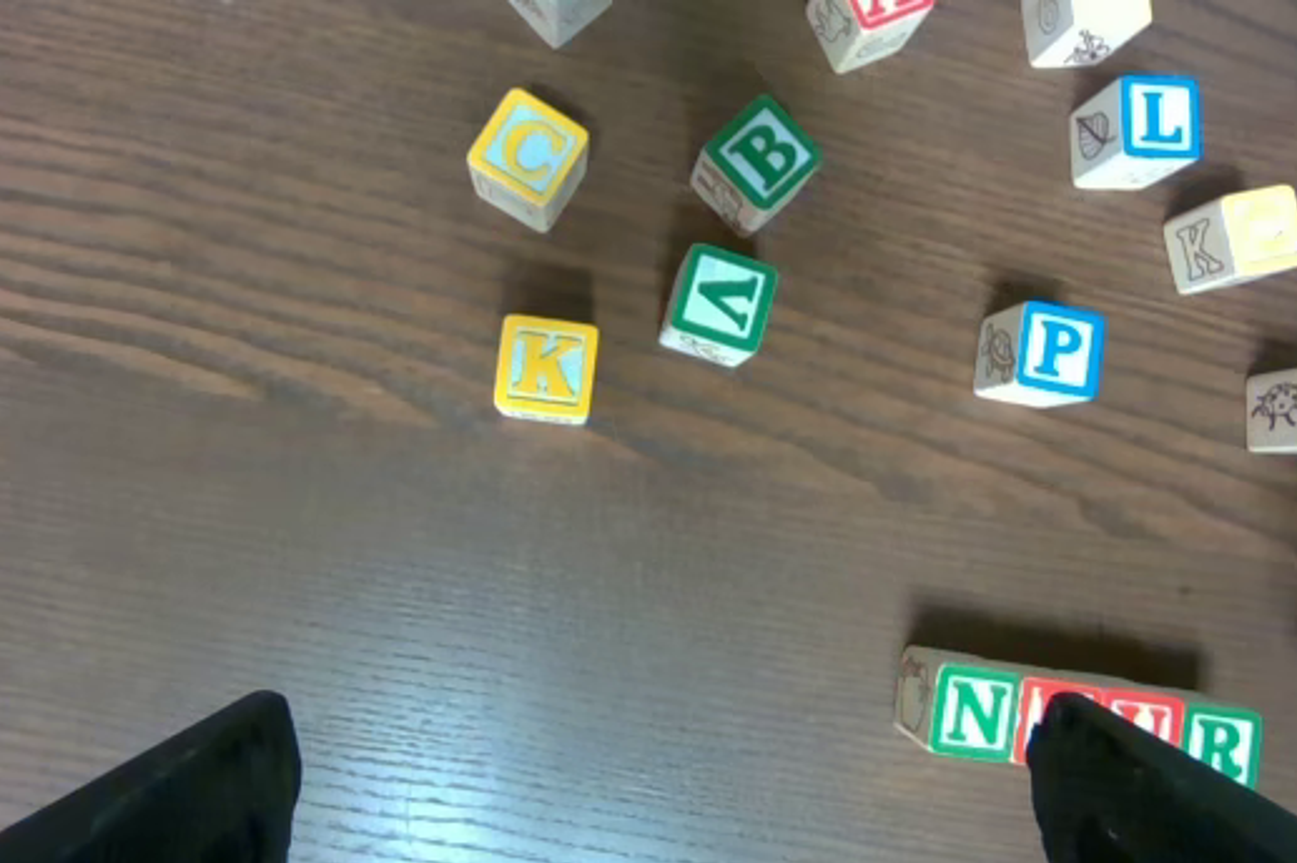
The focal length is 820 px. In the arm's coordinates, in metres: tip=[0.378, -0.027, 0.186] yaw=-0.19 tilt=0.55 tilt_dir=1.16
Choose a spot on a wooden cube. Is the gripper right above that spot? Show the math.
Wooden cube: at (1235, 239)
Where the gripper would land: (580, 589)
Error right in the image ≈ 0.228 m
Error up in the image ≈ 0.125 m
Image right, in the arm's axes = (cos(yaw), sin(yaw)) = (cos(-0.19), sin(-0.19)) = (0.982, -0.189)
Image up, in the arm's axes = (-sin(yaw), cos(yaw)) = (0.189, 0.982)
Move = error right × image right + error up × image up = 0.228 × (0.982, -0.189) + 0.125 × (0.189, 0.982) = (0.248, 0.080) m
Target = tip + move = (0.378, -0.027) + (0.248, 0.080) = (0.626, 0.053) m
Length of the move = √(0.248² + 0.080²) = 0.261 m
Lined up (within 0.02 m)? 0.261 ≥ 0.02, so no
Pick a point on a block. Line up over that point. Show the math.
Block: at (528, 154)
Where the gripper would land: (580, 589)
Error right in the image ≈ -0.021 m
Error up in the image ≈ 0.141 m
Image right, in the arm's axes = (cos(yaw), sin(yaw)) = (cos(-0.19), sin(-0.19)) = (0.982, -0.189)
Image up, in the arm's axes = (-sin(yaw), cos(yaw)) = (0.189, 0.982)
Move = error right × image right + error up × image up = -0.021 × (0.982, -0.189) + 0.141 × (0.189, 0.982) = (0.006, 0.142) m
Target = tip + move = (0.378, -0.027) + (0.006, 0.142) = (0.384, 0.115) m
Length of the move = √(0.006² + 0.142²) = 0.142 m
Lined up before moving (within 0.02 m)? 0.142 ≥ 0.02, so no
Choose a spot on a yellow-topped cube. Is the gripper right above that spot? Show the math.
Yellow-topped cube: at (548, 347)
Where the gripper would land: (580, 589)
Error right in the image ≈ -0.013 m
Error up in the image ≈ 0.078 m
Image right, in the arm's axes = (cos(yaw), sin(yaw)) = (cos(-0.19), sin(-0.19)) = (0.982, -0.189)
Image up, in the arm's axes = (-sin(yaw), cos(yaw)) = (0.189, 0.982)
Move = error right × image right + error up × image up = -0.013 × (0.982, -0.189) + 0.078 × (0.189, 0.982) = (0.002, 0.079) m
Target = tip + move = (0.378, -0.027) + (0.002, 0.079) = (0.380, 0.052) m
Length of the move = √(0.002² + 0.079²) = 0.079 m
Lined up (within 0.02 m)? 0.079 ≥ 0.02, so no
